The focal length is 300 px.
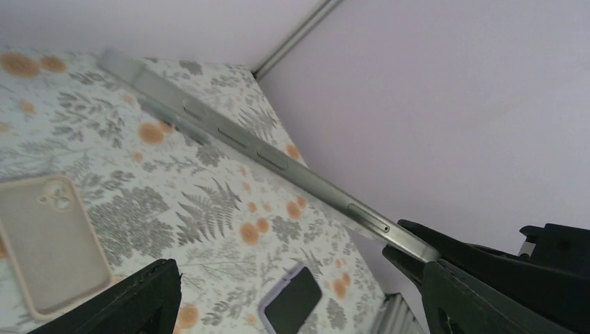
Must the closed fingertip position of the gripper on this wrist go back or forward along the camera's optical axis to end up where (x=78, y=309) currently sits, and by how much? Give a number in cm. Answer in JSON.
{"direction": "back", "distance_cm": 3.5}

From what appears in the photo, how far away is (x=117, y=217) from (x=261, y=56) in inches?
22.70

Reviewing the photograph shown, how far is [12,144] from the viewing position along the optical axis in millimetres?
351

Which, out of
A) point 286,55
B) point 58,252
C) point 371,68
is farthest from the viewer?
point 286,55

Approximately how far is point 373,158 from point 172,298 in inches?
28.22

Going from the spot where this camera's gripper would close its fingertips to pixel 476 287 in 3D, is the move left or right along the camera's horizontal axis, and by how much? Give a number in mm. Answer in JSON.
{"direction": "right", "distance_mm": 41}

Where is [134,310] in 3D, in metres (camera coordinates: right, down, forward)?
(-0.038, 0.034, 0.070)

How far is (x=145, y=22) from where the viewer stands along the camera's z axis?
49.6 centimetres

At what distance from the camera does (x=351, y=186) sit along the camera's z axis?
0.811 meters

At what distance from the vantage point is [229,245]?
0.502 metres

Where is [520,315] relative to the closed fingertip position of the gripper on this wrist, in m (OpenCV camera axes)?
(0.042, -0.005, -0.036)

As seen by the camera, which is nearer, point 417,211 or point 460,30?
point 460,30

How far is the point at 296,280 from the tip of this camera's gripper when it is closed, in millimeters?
494

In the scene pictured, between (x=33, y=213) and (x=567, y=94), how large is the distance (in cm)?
85.3

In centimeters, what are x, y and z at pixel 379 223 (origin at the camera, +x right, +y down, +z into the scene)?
(3.1, 2.2, 11.3)

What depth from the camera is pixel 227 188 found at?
1.830 feet

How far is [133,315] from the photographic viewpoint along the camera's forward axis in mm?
69

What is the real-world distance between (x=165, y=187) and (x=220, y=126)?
16.34 inches

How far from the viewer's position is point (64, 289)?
0.321 m

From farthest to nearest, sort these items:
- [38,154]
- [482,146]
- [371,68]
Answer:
[371,68]
[482,146]
[38,154]

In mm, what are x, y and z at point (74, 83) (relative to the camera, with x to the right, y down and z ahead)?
(-329, -123, 441)

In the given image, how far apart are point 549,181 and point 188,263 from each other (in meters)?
0.696

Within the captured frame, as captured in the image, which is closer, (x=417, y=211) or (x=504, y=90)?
(x=504, y=90)

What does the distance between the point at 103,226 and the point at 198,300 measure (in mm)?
160

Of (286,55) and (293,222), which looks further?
(286,55)

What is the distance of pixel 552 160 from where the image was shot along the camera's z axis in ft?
1.940

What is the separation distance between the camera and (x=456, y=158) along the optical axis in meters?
0.674
